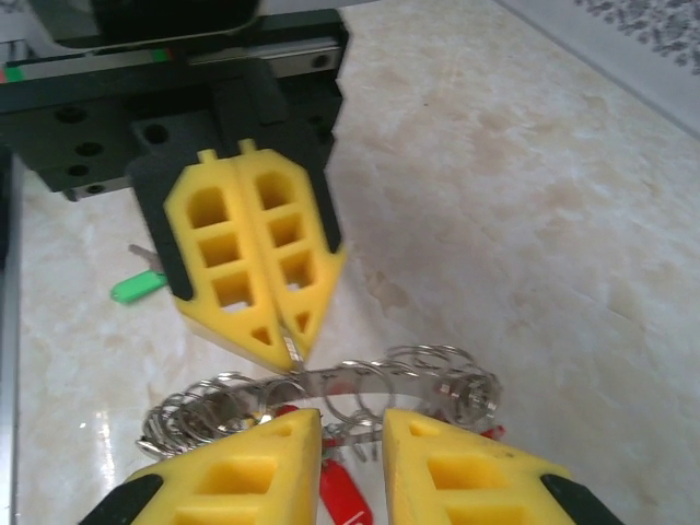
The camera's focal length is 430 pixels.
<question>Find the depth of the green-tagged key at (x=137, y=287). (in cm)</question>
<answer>34.5 centimeters</answer>
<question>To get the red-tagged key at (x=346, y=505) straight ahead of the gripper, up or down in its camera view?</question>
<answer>down</answer>
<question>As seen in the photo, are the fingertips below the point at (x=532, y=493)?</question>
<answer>no</answer>
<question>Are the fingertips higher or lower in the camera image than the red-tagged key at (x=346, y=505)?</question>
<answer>higher</answer>
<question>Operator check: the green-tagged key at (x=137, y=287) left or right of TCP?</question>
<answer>left</answer>
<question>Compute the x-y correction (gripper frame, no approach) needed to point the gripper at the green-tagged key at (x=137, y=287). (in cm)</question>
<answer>left 17.1 centimeters and down 9.2 centimeters</answer>
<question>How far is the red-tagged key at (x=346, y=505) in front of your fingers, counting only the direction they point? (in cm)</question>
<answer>9.8 centimeters</answer>
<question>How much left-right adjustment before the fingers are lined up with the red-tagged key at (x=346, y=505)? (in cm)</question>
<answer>left 0.3 centimeters</answer>
